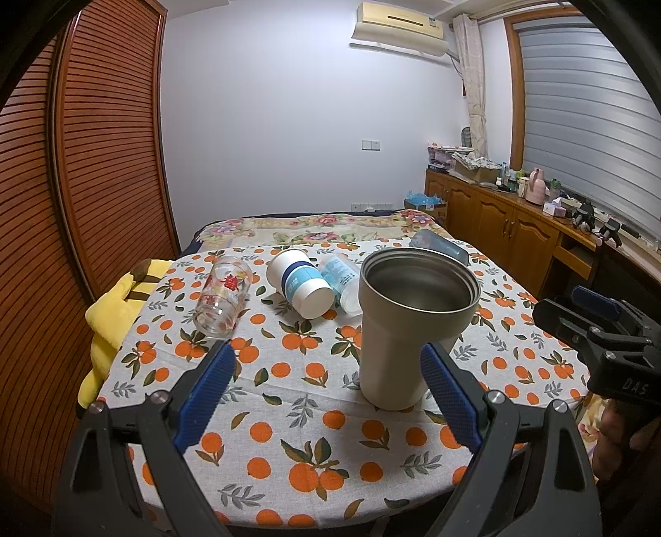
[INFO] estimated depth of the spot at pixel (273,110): 176.1 centimeters
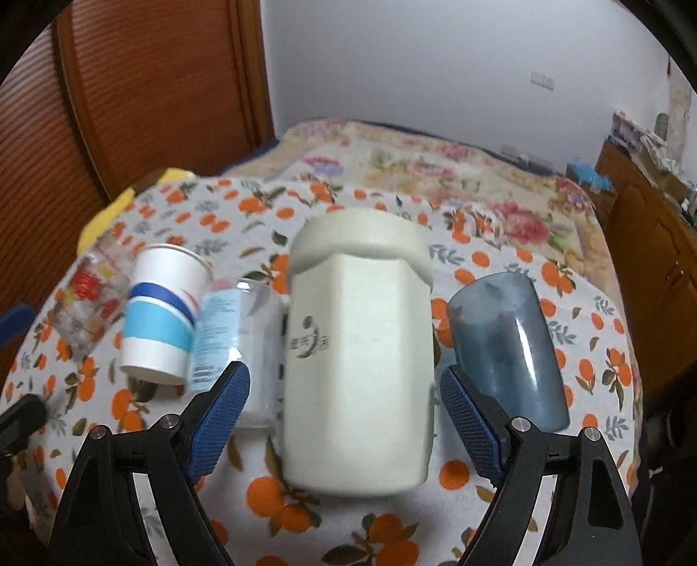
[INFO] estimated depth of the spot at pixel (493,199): 79.4 centimeters
